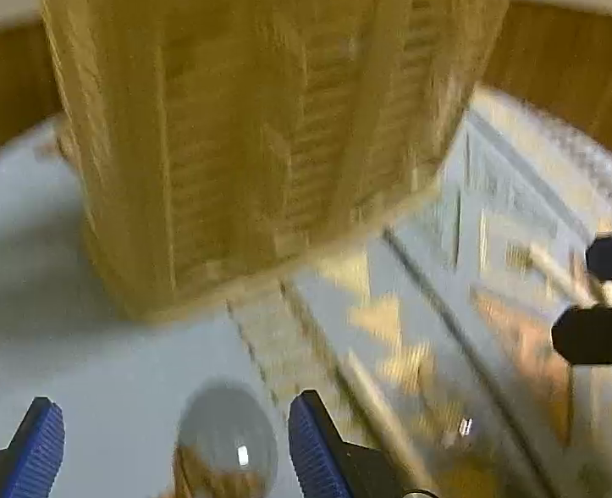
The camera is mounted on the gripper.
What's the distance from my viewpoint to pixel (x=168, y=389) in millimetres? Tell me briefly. Depth: 184 mm.
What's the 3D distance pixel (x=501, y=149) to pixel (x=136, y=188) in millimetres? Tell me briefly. My estimate is 261 mm.
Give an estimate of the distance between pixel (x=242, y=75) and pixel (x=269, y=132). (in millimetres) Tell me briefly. Around 26 mm.
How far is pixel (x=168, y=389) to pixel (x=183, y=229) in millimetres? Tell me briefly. The distance is about 62 mm.
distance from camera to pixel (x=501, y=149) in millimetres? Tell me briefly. Estimated at 327 mm.
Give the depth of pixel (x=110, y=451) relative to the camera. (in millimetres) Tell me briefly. 164 mm or so.
